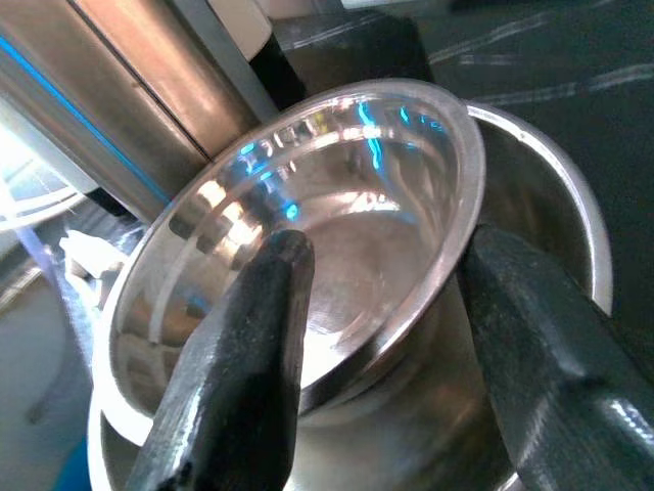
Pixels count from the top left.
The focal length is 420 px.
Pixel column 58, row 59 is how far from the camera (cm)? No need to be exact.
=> 18 cm
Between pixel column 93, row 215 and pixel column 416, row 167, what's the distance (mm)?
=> 305 mm
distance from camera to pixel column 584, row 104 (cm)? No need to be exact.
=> 20 cm
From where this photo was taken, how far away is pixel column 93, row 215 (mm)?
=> 350 mm
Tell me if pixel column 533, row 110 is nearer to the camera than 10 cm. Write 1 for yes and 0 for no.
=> 0
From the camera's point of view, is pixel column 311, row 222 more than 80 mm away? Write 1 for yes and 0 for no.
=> 1
